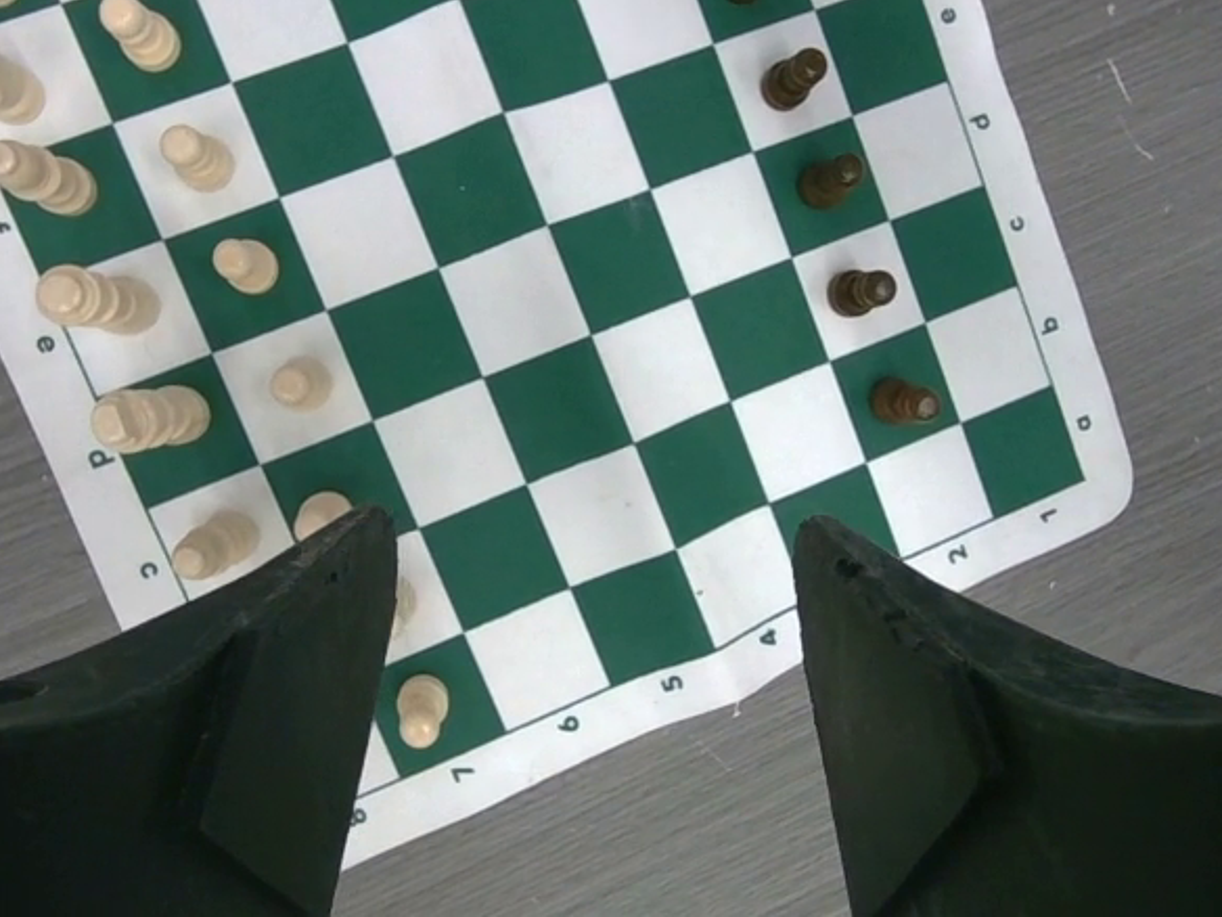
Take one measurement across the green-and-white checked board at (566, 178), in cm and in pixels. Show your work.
True size ≈ 33.3 cm
Opposite edges: (28, 408), (979, 2)
Size in pixels = √((979 − 28)² + (408 − 2)²) = 1034 px
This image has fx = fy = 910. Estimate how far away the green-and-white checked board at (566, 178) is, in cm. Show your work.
Depth = focal length × true size ÷ size in pixels = 910 × 33.3 ÷ 1034 = 29.3 cm
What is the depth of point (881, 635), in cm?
10.0
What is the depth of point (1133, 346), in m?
0.323
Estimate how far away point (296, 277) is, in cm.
27.9
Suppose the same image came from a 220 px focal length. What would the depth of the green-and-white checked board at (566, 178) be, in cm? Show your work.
Depth = focal length × true size ÷ size in pixels = 220 × 33.3 ÷ 1034 = 7.1 cm
